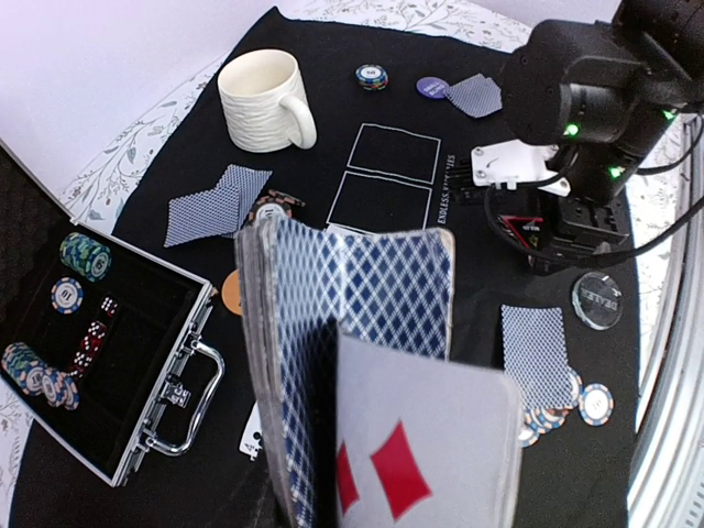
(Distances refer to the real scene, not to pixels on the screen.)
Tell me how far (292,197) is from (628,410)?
0.402 metres

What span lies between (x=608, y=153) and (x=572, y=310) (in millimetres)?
175

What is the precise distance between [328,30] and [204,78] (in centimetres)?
21.7

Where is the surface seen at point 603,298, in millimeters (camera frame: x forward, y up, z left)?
(322, -40, -259)

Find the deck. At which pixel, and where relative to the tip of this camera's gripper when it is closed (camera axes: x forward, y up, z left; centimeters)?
[341,319], offset (-0.9, 3.8, 0.2)

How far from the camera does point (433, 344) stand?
0.244 ft

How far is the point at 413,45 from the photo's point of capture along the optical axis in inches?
20.25

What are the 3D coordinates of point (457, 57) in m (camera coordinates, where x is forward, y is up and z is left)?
(0.499, 0.307, -0.164)

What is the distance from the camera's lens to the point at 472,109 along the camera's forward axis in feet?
1.454

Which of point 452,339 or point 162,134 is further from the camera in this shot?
point 162,134

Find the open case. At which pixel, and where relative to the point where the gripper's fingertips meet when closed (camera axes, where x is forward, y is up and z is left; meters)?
[110,373], offset (0.203, -0.057, 0.228)

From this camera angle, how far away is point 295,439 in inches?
2.42

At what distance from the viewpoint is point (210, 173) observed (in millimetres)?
404

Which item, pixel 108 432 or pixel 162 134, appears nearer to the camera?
pixel 108 432

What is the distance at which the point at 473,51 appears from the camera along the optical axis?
0.510 metres

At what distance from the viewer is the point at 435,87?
460 mm

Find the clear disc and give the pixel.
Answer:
[598, 300]

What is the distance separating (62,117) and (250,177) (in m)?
0.276

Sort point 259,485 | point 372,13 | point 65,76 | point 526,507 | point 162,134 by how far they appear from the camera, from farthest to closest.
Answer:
point 372,13 → point 162,134 → point 65,76 → point 526,507 → point 259,485

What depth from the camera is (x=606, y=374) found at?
0.954ft
